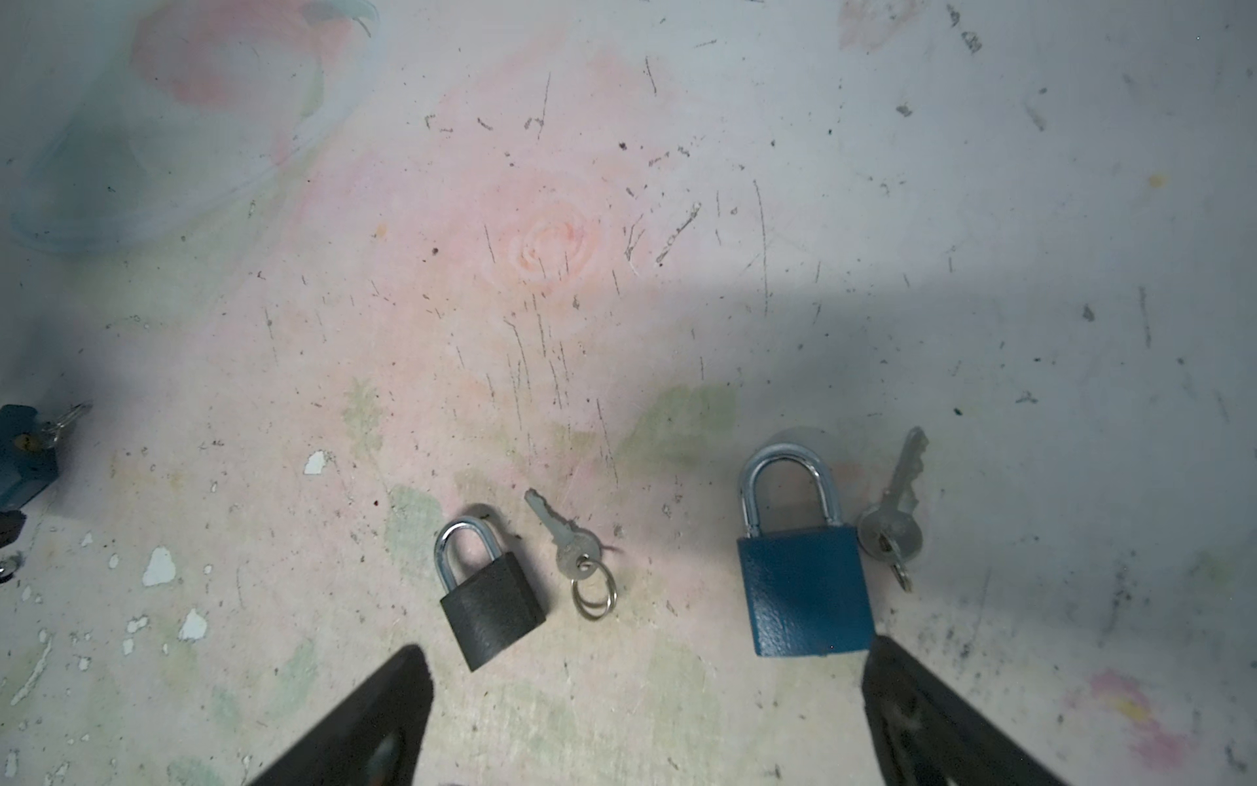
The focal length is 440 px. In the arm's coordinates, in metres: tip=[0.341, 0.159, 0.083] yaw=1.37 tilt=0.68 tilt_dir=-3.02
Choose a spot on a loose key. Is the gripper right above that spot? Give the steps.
Loose key: pixel (568, 544)
Spot straight below the gripper: (682, 592)
Offset right in the picture ≈ -0.043 m
Offset up in the picture ≈ 0.015 m
Picture right, in the arm's axes = (cos(yaw), sin(yaw)) = (cos(1.37), sin(1.37)) = (0.199, 0.980)
Picture up, in the arm's axes = (-sin(yaw), cos(yaw)) = (-0.980, 0.199)
Move = offset right * picture right + offset up * picture up = -0.043 * (0.199, 0.980) + 0.015 * (-0.980, 0.199) = (-0.023, -0.039) m
Goal = tip + move = (0.341, 0.159) + (-0.023, -0.039) = (0.318, 0.120) m
Distance to move = sqrt((-0.023)^2 + (-0.039)^2) = 0.045 m
Lined up (within 0.02 m)? 0.045 >= 0.02, so no
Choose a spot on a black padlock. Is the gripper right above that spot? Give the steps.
Black padlock: pixel (491, 598)
Spot straight below the gripper: (682, 592)
Offset right in the picture ≈ -0.070 m
Offset up in the picture ≈ -0.003 m
Picture right, in the arm's axes = (cos(yaw), sin(yaw)) = (cos(1.37), sin(1.37)) = (0.199, 0.980)
Picture up, in the arm's axes = (-sin(yaw), cos(yaw)) = (-0.980, 0.199)
Move = offset right * picture right + offset up * picture up = -0.070 * (0.199, 0.980) + (-0.003) * (-0.980, 0.199) = (-0.011, -0.069) m
Goal = tip + move = (0.341, 0.159) + (-0.011, -0.069) = (0.330, 0.090) m
Distance to move = sqrt((-0.011)^2 + (-0.069)^2) = 0.070 m
Lined up (within 0.02 m)? 0.070 >= 0.02, so no
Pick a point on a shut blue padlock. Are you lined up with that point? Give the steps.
Shut blue padlock: pixel (802, 591)
Spot straight below the gripper: (682, 592)
Offset right in the picture ≈ 0.041 m
Offset up in the picture ≈ 0.004 m
Picture right, in the arm's axes = (cos(yaw), sin(yaw)) = (cos(1.37), sin(1.37)) = (0.199, 0.980)
Picture up, in the arm's axes = (-sin(yaw), cos(yaw)) = (-0.980, 0.199)
Move = offset right * picture right + offset up * picture up = 0.041 * (0.199, 0.980) + 0.004 * (-0.980, 0.199) = (0.004, 0.041) m
Goal = tip + move = (0.341, 0.159) + (0.004, 0.041) = (0.345, 0.200) m
Distance to move = sqrt(0.004^2 + 0.041^2) = 0.041 m
Lined up (within 0.02 m)? 0.041 >= 0.02, so no
